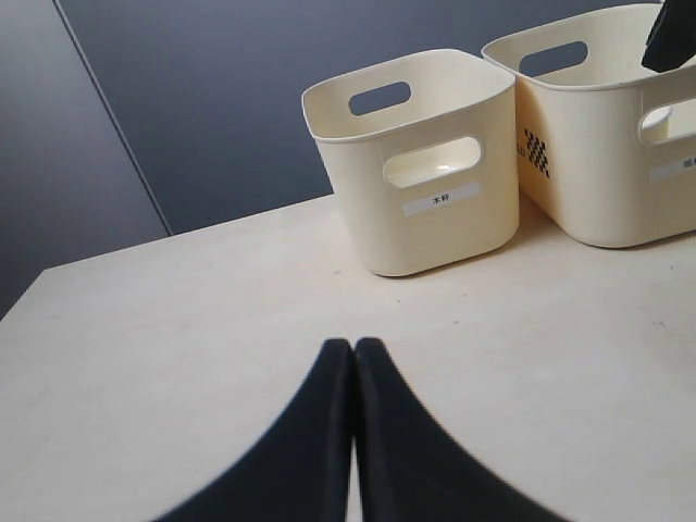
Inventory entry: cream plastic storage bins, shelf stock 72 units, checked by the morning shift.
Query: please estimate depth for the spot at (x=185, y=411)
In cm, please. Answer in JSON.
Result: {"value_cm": 42.8}
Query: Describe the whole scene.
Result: Two cream-coloured plastic bins with cut-out handles and labels stand side by side toward the back right of a pale tabletop. A dark grey-blue surface rises behind the table. Dark gripper jaws reach in from the bottom, and part of another black object shows at the top right.
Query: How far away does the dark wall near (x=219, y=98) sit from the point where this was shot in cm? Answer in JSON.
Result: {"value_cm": 97.0}
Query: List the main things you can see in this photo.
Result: Two bins, a tabletop, a wall, dark gripper jaws
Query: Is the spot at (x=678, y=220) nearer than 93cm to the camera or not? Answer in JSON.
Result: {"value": true}
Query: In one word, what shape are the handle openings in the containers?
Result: Oval
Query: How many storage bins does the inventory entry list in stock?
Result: 72 units
